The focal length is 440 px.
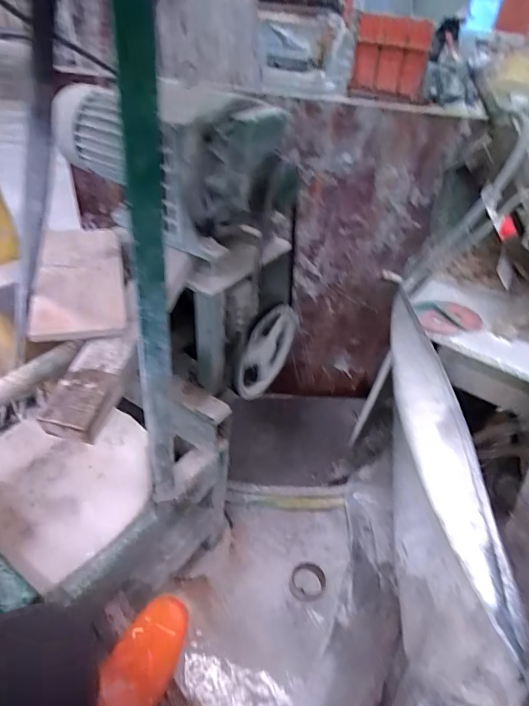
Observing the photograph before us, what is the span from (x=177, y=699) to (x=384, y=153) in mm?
1112

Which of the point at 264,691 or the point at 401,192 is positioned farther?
the point at 401,192

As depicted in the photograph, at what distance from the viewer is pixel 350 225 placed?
111.5 centimetres

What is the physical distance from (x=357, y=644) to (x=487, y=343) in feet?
2.23

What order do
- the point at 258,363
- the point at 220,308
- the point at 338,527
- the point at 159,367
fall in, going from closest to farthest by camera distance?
the point at 159,367, the point at 220,308, the point at 258,363, the point at 338,527

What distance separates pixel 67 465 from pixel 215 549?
49.4cm

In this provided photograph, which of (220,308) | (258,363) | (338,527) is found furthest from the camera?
(338,527)

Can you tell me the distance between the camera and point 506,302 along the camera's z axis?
893 mm

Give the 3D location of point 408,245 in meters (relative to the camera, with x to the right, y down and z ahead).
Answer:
(0.377, -0.282, 1.163)

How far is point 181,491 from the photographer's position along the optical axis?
85.7 centimetres

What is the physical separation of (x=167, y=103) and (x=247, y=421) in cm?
101.1

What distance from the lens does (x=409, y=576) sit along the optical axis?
2.646 ft

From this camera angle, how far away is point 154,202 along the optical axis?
46.9cm

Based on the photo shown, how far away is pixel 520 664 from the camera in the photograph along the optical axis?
425 millimetres

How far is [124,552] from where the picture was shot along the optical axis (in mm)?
783

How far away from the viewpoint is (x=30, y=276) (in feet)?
2.06

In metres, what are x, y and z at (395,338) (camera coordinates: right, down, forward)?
(0.235, -0.026, 0.793)

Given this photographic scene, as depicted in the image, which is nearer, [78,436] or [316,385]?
[78,436]

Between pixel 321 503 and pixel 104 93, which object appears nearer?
pixel 104 93

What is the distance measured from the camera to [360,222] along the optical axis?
1111 millimetres

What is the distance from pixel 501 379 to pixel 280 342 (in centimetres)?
43.8

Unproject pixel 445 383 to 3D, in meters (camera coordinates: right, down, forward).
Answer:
(0.291, 0.049, 0.712)

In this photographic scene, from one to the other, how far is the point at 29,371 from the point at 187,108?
0.48 metres
